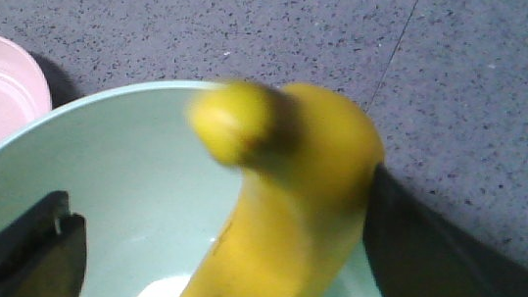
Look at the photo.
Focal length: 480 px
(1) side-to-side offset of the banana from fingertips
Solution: Right: 0.8 inches
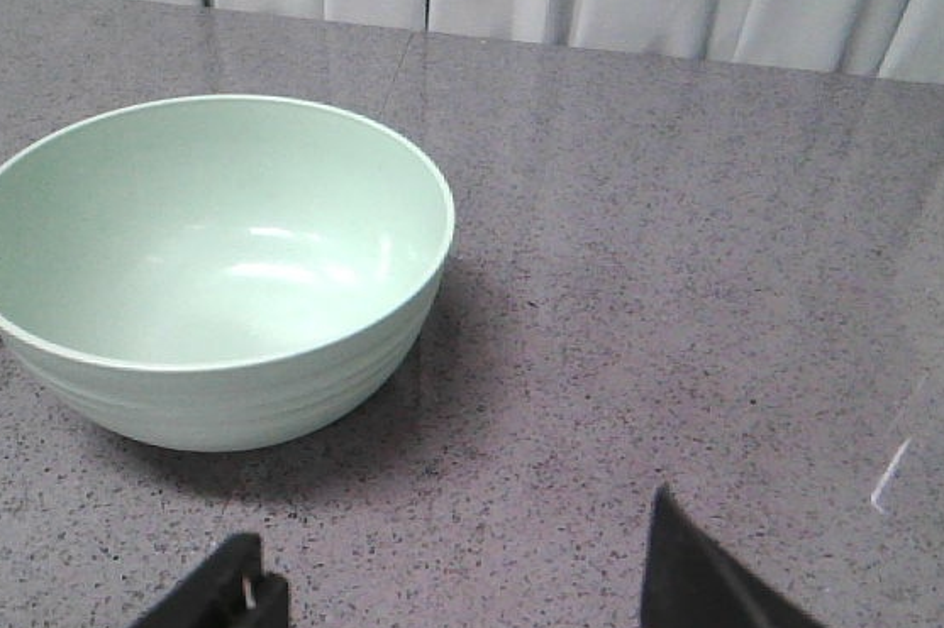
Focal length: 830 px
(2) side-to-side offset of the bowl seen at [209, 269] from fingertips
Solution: Left: 5.1 inches
